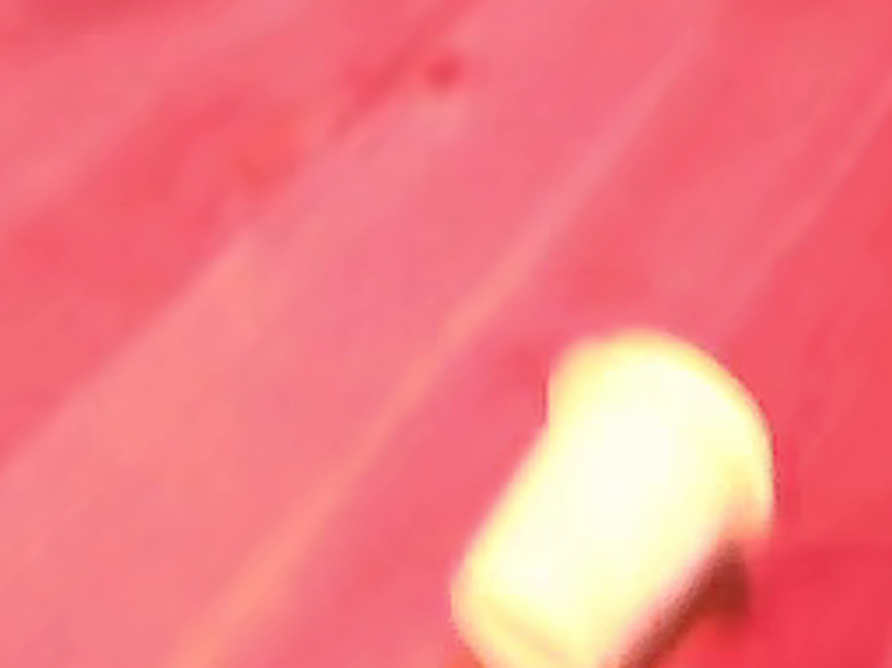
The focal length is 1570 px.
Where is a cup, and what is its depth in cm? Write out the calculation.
Location: (645, 477)
Edge pixels: (515, 477), (706, 572)
Apparent size = sqrt((706 - 515)^2 + (572 - 477)^2) = 213 px
Actual size: about 3.0 cm
Depth = focal length * actual size / apparent size = 1570 * 3.0 / 213 = 22.1 cm
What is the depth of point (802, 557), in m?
0.241
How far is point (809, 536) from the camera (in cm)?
24.3
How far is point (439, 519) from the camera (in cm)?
24.5
